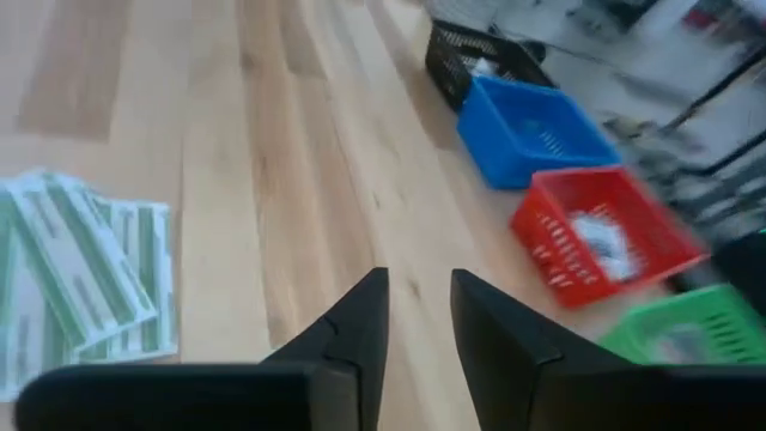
(1) With respect to the gripper, is the strips at pixel (x=84, y=281) located on the left or on the right? Answer in JSON.
Solution: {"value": "left"}
(2) After going 0.038 metres forward, am I still short of the strips at pixel (x=84, y=281)? Answer in JSON.
Solution: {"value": true}
(3) The strips at pixel (x=84, y=281): does the gripper go up or down in its camera picture to point straight at it? Answer in JSON.
Solution: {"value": "down"}
